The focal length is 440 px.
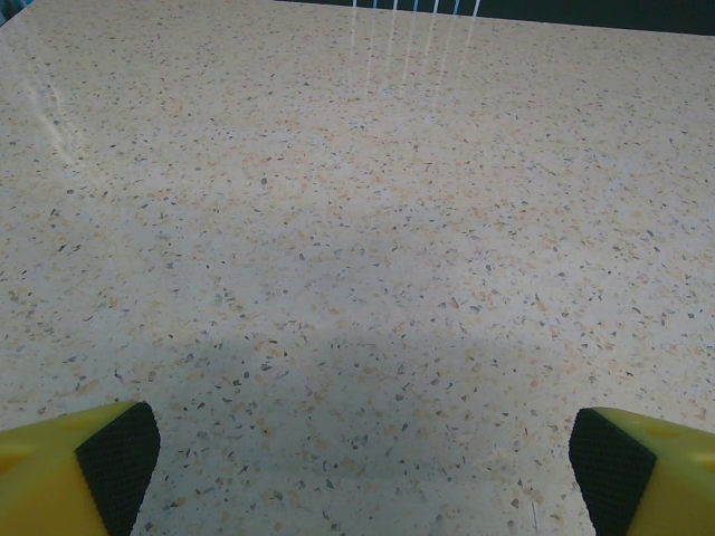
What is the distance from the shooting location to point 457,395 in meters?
0.170

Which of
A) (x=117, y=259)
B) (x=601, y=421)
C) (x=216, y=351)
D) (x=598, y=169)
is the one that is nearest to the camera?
(x=601, y=421)

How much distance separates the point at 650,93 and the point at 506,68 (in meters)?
0.111

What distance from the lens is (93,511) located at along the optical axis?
73 millimetres

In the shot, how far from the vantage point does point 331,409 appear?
16.4 centimetres

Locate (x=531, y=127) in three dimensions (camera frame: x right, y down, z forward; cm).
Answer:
(11.6, -9.3, 28.9)

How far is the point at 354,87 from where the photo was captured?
30.6 cm

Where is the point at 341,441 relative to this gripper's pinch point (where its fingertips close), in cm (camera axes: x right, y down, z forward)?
(-0.7, 2.9, 6.3)

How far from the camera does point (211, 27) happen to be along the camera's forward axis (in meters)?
0.351

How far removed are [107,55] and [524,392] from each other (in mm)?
353

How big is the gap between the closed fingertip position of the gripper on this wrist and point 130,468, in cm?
4.7

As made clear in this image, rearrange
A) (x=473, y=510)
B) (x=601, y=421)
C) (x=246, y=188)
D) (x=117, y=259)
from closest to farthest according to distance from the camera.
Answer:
(x=601, y=421)
(x=473, y=510)
(x=117, y=259)
(x=246, y=188)

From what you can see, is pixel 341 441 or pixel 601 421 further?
pixel 341 441

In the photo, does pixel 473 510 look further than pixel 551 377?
No

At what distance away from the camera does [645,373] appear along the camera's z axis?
18.1 centimetres

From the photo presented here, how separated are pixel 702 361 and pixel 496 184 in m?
0.129

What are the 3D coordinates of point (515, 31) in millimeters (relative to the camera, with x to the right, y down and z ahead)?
(141, -210, 384)

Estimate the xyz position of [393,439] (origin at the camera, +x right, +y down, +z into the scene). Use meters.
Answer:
(0.013, 0.063, 0.158)

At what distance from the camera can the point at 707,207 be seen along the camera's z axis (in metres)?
0.251

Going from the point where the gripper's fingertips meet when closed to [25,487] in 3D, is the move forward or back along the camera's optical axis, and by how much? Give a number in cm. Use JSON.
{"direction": "back", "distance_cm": 3.3}

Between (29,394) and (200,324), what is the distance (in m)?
0.065

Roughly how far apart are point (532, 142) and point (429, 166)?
0.253 feet

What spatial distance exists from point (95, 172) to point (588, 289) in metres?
0.263

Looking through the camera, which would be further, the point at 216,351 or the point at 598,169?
the point at 598,169

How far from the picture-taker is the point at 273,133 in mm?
268

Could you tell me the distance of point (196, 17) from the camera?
1.185 feet

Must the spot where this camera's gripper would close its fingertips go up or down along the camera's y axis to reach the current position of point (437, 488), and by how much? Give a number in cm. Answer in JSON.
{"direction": "down", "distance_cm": 4.2}
